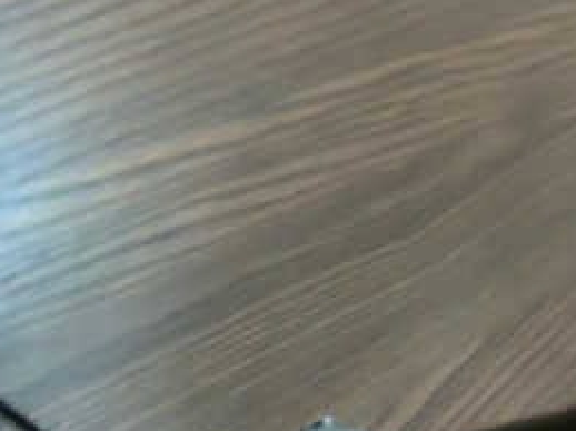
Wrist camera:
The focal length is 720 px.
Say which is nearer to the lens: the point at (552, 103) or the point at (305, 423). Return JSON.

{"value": "point at (305, 423)"}

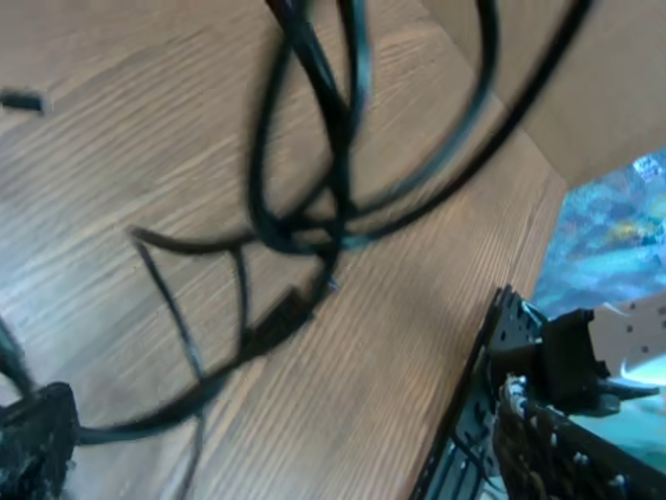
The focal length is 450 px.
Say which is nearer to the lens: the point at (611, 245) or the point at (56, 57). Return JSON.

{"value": "point at (56, 57)"}

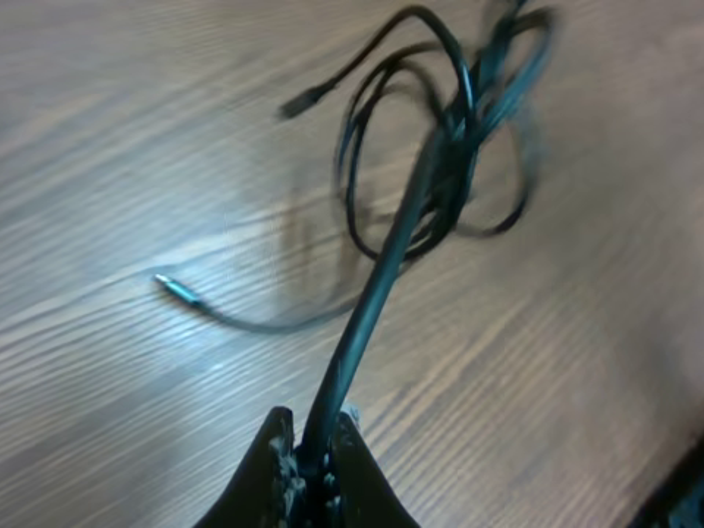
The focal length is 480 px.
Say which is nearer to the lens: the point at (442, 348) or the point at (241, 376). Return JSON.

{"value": "point at (241, 376)"}

